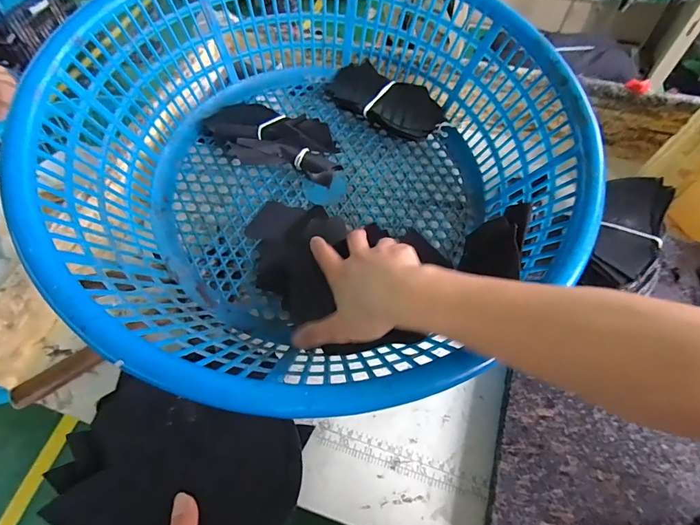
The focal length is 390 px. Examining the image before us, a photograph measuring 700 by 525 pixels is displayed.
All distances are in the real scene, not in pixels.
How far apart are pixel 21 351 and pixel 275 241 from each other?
0.942 feet

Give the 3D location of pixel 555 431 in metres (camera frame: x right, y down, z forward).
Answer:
(0.187, 0.153, 0.348)

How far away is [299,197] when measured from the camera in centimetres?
48.5

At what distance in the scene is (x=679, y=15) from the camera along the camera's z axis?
1.28 meters

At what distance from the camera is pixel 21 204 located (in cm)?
31.7

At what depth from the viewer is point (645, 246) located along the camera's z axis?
0.39m

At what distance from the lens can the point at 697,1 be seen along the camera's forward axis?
3.905 ft

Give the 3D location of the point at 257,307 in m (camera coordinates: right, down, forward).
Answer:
(-0.101, 0.049, 0.428)

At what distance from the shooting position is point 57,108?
0.38 metres

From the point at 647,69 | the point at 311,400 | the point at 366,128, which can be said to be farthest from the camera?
the point at 647,69

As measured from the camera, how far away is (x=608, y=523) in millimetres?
310

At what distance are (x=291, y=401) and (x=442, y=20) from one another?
1.610ft

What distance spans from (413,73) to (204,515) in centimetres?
56.3

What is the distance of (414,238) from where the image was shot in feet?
1.55

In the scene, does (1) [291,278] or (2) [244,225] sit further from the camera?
(2) [244,225]

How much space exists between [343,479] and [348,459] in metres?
0.02

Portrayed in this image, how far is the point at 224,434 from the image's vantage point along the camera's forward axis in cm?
35.4

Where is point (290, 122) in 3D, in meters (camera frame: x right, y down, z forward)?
(-0.067, -0.160, 0.452)

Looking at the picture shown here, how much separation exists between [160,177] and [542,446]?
1.628 ft

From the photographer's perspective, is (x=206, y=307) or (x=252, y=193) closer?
(x=206, y=307)

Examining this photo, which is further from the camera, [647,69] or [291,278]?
[647,69]

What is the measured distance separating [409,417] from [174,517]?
219mm

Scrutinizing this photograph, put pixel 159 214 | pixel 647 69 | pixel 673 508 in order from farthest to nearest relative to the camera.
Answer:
pixel 647 69 → pixel 159 214 → pixel 673 508
